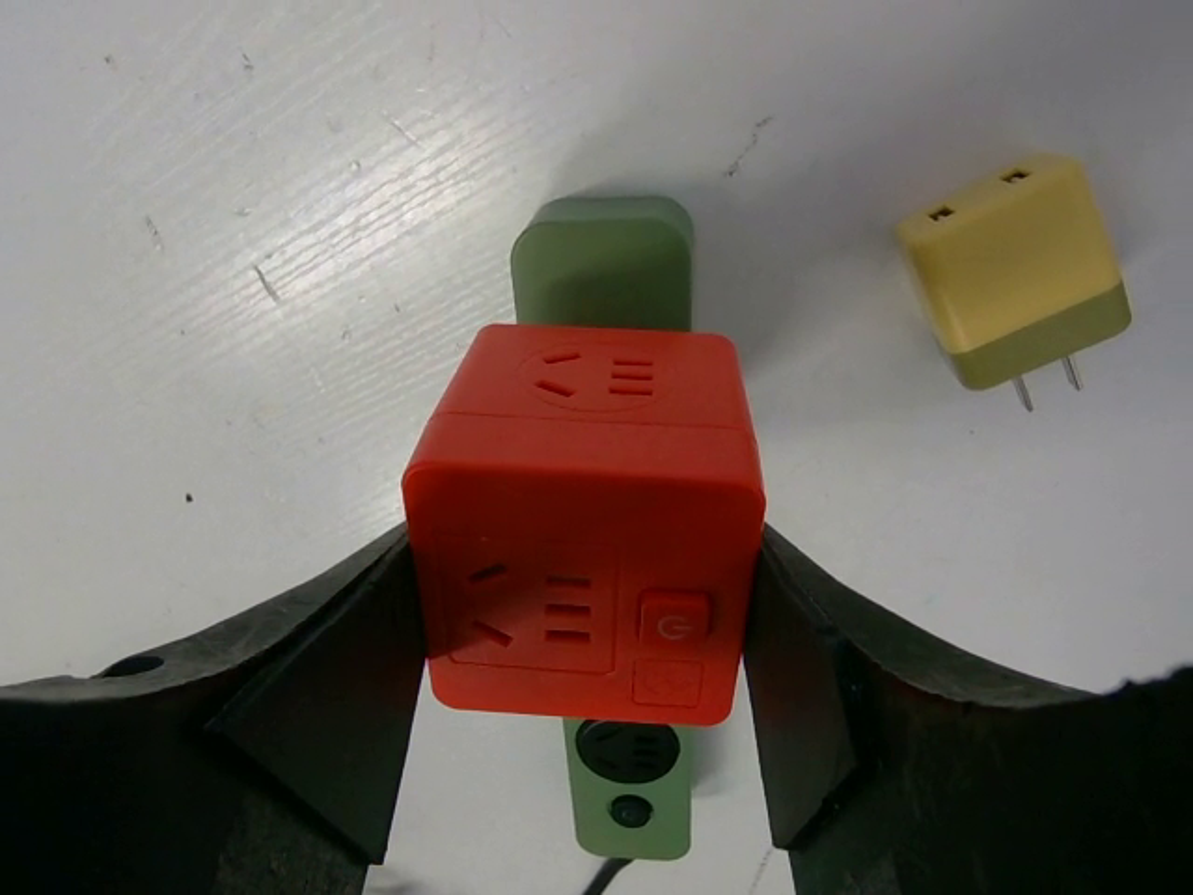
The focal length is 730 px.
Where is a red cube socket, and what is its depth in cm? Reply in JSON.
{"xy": [582, 485], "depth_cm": 11.7}
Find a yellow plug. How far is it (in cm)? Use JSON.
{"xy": [1013, 260], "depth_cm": 16.9}
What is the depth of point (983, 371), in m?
0.185
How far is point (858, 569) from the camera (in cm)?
24.4
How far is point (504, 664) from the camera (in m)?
0.134
